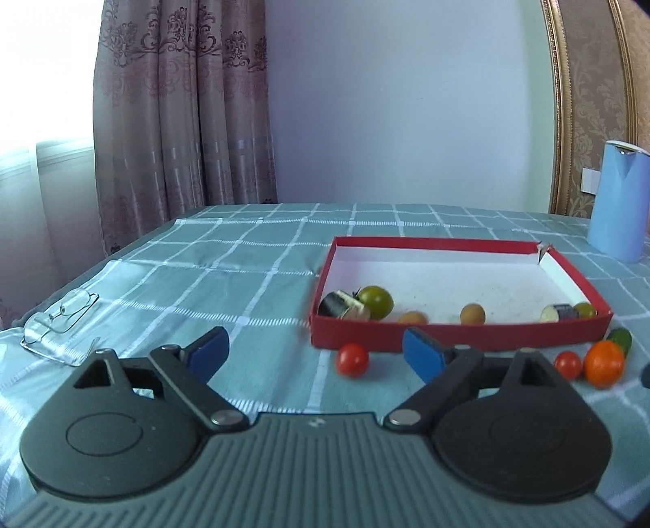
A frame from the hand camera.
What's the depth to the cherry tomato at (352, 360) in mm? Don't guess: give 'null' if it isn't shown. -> 213 mm
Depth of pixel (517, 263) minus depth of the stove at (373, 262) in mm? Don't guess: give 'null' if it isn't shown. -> null
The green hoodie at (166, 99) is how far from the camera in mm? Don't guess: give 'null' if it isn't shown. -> null
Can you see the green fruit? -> yes
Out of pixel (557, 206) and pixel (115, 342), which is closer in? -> pixel (115, 342)
